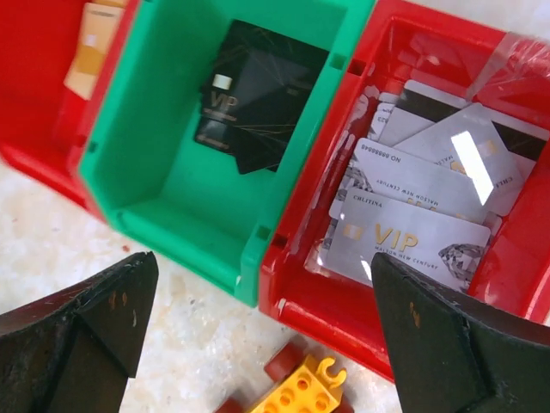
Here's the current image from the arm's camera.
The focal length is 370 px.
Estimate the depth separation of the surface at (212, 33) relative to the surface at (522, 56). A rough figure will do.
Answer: Depth difference is 0.10 m.
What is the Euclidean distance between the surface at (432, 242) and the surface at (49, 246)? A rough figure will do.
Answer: About 0.31 m.
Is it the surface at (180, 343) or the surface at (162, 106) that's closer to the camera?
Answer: the surface at (162, 106)
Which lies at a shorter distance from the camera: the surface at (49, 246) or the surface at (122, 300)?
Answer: The surface at (122, 300) is nearer.
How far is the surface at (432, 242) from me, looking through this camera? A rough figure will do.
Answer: Roughly 0.23 m.
